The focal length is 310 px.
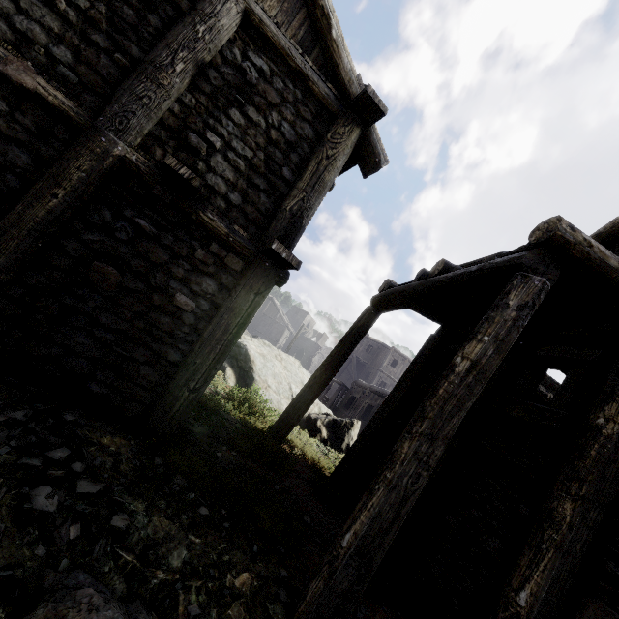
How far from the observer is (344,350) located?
784cm

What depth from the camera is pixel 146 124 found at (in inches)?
154

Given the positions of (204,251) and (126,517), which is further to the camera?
(204,251)

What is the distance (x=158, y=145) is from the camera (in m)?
4.04

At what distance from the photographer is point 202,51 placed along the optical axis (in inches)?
163

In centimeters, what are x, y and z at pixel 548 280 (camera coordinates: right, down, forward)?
(303, -37, 392)

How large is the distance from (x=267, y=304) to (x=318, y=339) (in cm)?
2876

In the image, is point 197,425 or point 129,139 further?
point 197,425

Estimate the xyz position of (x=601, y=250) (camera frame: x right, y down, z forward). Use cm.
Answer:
(368, -74, 391)

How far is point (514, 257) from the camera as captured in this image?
13.3 feet

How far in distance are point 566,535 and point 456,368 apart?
2113 mm

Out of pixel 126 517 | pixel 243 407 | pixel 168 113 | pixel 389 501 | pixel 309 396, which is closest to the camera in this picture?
pixel 126 517

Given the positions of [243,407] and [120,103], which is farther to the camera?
[243,407]

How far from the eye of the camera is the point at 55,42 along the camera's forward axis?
11.7 ft

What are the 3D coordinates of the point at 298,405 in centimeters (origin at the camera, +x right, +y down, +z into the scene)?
(-27, 236, 758)

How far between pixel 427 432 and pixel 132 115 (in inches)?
198

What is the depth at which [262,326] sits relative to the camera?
50.3 meters

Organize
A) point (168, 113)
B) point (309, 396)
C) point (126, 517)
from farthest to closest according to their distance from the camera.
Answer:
point (309, 396), point (168, 113), point (126, 517)

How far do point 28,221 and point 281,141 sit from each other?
3.42m

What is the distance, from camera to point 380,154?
17.9 ft

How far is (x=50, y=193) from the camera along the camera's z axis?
136 inches

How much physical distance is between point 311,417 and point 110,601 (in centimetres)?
1009

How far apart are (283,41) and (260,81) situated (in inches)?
28.3
